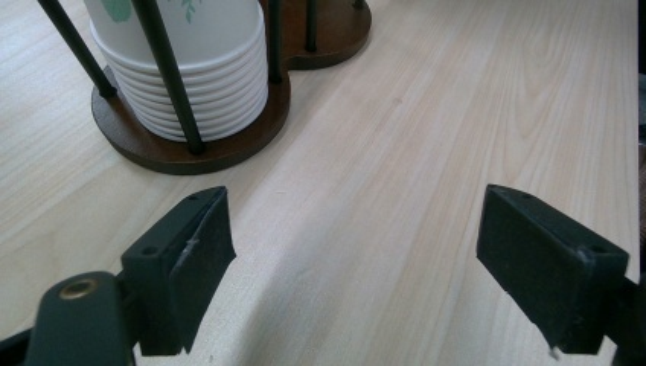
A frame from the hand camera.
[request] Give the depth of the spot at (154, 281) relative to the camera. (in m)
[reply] ~0.064 m.
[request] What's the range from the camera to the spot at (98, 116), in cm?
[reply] ~16.9 cm.
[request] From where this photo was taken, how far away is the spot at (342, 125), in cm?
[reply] ~19.7 cm.
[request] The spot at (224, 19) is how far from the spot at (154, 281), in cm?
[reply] ~10.3 cm.
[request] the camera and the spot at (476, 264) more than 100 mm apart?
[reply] Yes.
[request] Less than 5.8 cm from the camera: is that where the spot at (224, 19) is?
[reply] No.
